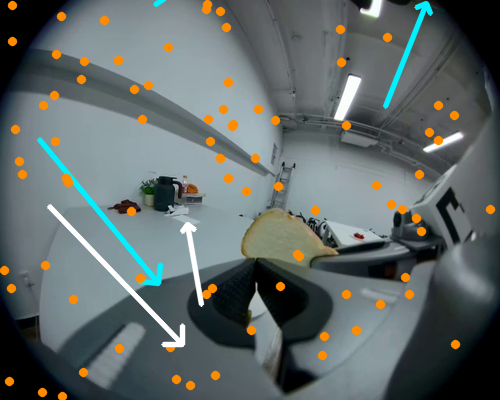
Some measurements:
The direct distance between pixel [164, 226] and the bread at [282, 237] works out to 0.5 metres.
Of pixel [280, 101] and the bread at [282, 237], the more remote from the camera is pixel [280, 101].
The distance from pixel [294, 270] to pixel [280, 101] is 3.2 metres.
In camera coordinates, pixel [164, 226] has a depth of 0.5 metres.
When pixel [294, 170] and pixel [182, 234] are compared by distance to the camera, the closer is pixel [182, 234].
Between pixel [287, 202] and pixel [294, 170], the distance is 1.0 metres.
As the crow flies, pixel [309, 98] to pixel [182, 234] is 3.3 metres.
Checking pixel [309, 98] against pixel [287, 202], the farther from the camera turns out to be pixel [287, 202].
